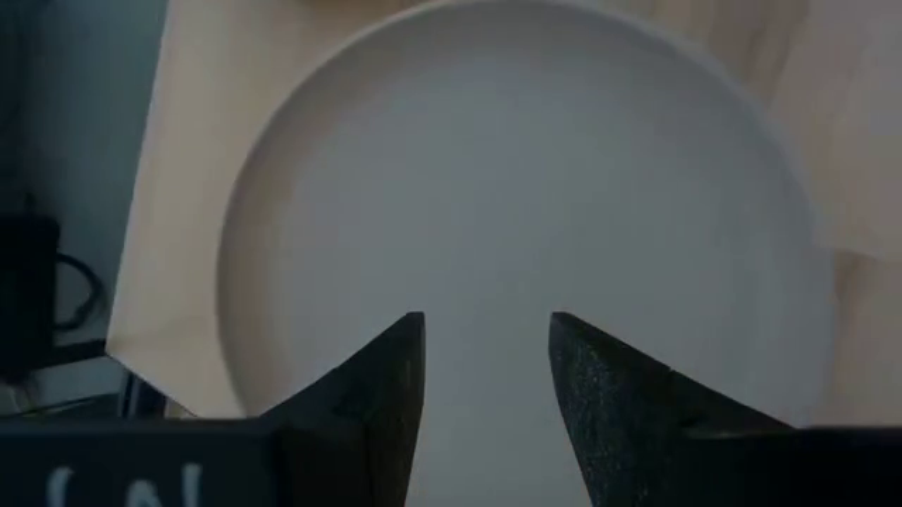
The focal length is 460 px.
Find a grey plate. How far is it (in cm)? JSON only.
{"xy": [522, 183], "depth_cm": 19.3}
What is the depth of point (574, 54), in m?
0.18
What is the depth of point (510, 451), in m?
0.20
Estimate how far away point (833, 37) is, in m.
0.15
